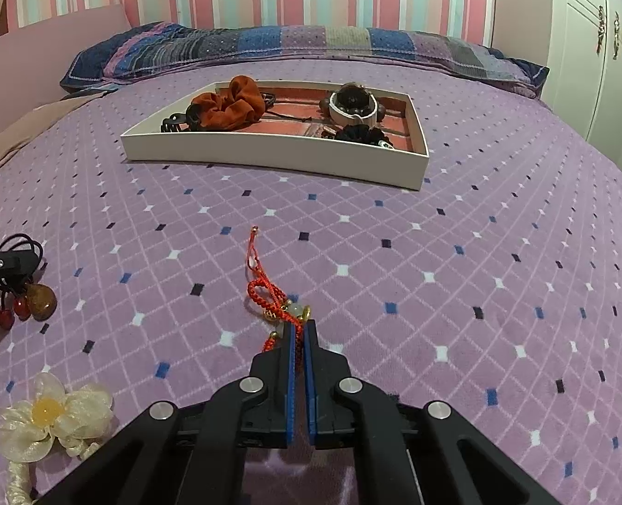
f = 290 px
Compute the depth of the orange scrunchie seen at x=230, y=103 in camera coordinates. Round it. 33 centimeters
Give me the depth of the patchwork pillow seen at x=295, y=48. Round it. 84 centimeters
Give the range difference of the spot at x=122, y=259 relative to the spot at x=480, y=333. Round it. 3 centimeters
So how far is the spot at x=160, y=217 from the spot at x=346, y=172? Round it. 16 centimeters
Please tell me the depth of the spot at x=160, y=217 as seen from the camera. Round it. 20 centimeters
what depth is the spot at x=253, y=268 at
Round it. 16 centimeters
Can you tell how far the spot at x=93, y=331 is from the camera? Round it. 13 centimeters
